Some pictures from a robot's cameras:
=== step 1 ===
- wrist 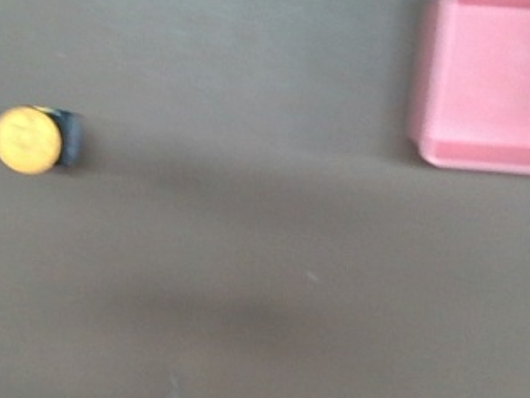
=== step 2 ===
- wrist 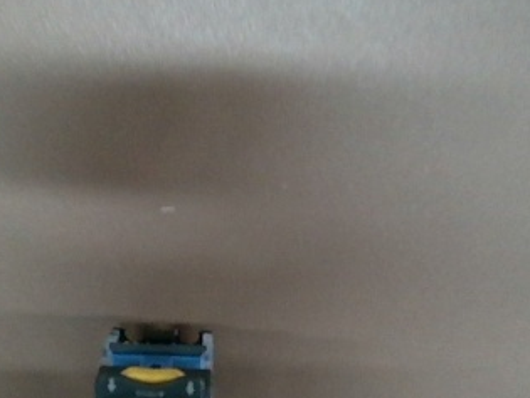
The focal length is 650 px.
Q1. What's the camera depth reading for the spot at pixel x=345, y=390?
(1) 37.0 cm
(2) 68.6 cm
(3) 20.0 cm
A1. 3

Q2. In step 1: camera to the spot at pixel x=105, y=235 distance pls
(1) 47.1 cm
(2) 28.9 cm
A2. 1

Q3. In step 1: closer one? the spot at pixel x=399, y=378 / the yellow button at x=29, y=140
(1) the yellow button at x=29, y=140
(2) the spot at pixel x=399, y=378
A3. 1

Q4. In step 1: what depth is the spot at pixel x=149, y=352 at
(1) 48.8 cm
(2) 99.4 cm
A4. 1

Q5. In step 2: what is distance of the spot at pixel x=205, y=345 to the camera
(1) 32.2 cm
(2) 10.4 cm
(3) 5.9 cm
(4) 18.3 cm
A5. 4

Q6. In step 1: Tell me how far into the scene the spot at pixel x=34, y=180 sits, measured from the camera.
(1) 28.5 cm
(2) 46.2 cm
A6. 2

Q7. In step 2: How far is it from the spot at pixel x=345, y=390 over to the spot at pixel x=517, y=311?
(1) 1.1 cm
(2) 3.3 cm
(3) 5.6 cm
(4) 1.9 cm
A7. 3

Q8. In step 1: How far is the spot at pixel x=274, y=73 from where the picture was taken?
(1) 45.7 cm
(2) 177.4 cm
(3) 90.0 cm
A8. 1

